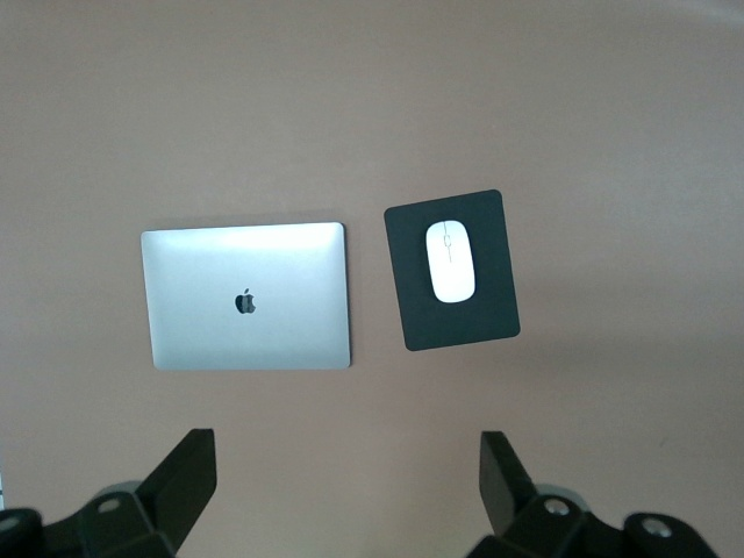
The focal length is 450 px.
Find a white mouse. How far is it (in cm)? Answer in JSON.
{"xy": [448, 243], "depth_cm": 60.9}
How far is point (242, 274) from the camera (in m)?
0.657
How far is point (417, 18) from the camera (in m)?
0.605
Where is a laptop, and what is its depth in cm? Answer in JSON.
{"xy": [244, 297], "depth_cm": 66.1}
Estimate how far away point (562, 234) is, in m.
0.619
